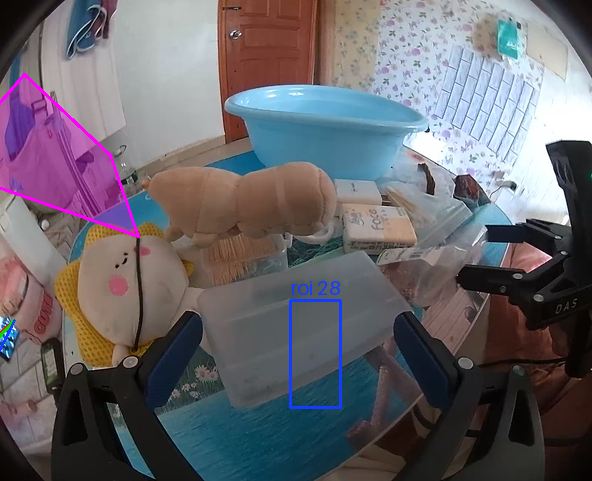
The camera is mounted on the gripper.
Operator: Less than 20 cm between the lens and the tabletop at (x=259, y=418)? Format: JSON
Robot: {"answer": true}
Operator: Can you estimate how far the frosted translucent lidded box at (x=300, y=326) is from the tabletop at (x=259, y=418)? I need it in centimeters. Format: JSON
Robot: {"answer_cm": 7.2}
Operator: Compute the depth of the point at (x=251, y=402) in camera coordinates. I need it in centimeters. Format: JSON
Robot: {"answer_cm": 12.1}
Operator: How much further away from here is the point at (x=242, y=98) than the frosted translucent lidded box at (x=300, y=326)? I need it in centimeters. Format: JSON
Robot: {"answer_cm": 12.8}
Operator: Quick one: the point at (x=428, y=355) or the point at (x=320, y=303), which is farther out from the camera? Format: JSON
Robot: {"answer": "point at (x=320, y=303)"}
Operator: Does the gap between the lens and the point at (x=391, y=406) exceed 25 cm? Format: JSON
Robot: {"answer": false}
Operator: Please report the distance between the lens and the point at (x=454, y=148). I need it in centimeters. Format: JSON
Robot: {"answer_cm": 117.8}
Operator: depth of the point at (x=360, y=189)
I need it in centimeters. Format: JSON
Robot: {"answer_cm": 23.8}
